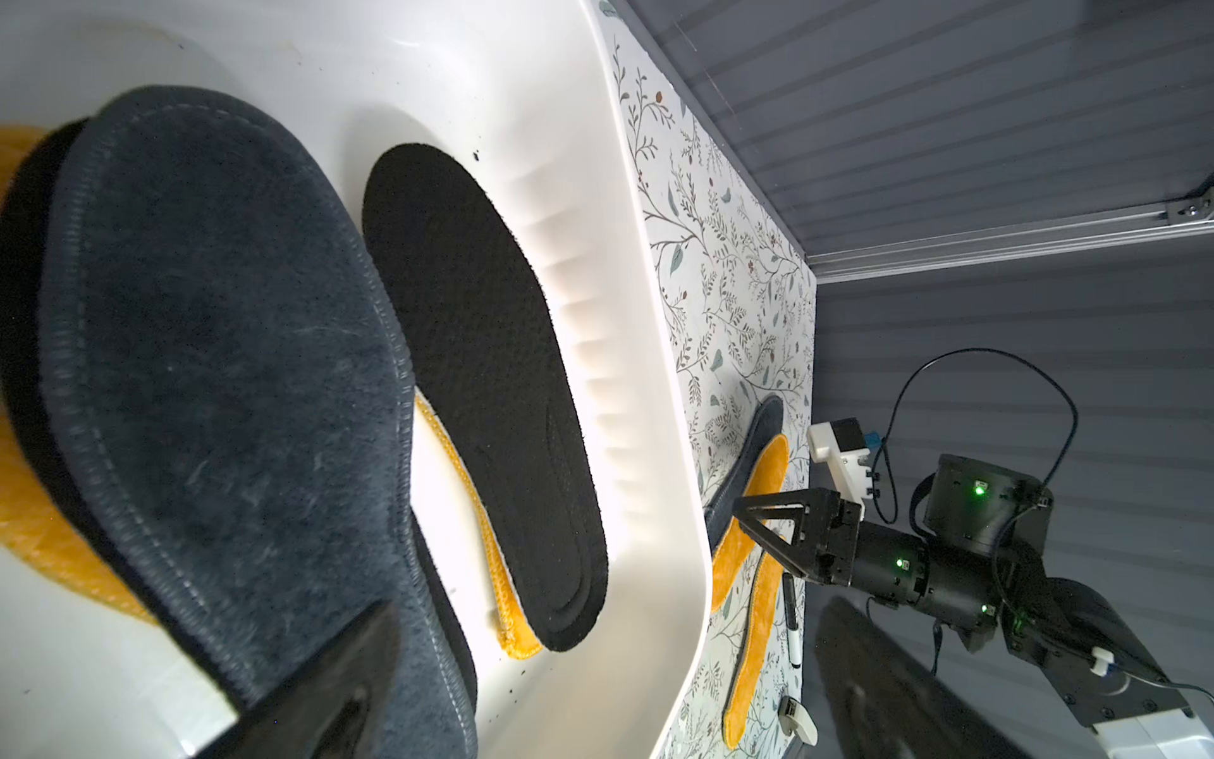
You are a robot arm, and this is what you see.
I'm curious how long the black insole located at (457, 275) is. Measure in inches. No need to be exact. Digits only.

9

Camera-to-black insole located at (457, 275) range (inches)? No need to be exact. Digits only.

7

